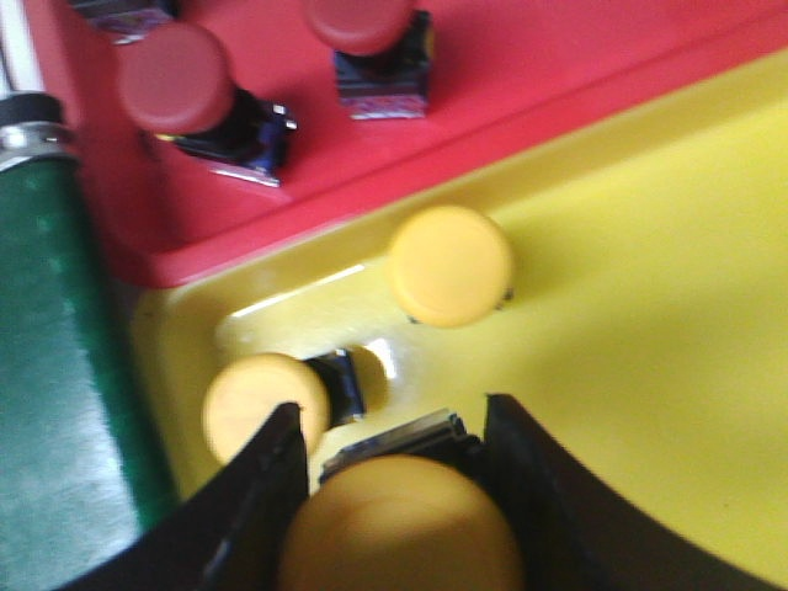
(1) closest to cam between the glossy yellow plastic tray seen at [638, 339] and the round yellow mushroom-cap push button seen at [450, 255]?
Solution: Should be the round yellow mushroom-cap push button.
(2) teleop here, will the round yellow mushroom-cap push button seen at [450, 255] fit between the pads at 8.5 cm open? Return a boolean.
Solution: true
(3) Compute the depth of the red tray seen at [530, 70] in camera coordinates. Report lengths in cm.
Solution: I'd estimate 26.2 cm.
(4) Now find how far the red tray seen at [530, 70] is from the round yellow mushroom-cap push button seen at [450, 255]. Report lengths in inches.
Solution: roughly 4.8 in
